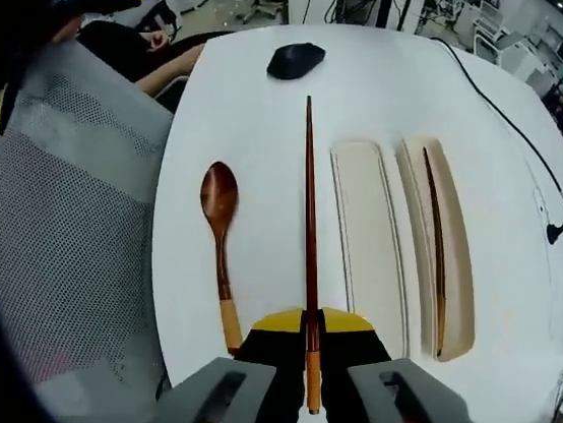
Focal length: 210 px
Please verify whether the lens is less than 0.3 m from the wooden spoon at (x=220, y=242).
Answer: Yes.
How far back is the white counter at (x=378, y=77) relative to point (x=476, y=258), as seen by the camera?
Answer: My estimate is 0.096 m.
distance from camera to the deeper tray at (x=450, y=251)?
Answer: The camera is 0.158 m from the deeper tray at (x=450, y=251).
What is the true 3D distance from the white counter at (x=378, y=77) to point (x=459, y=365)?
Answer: Straight line: 0.406 m.
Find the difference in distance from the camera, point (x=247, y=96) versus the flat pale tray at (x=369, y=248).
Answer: It's 0.081 m farther away.
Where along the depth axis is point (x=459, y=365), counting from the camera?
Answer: That's 0.124 m.
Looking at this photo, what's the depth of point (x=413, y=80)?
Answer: It's 0.255 m away.
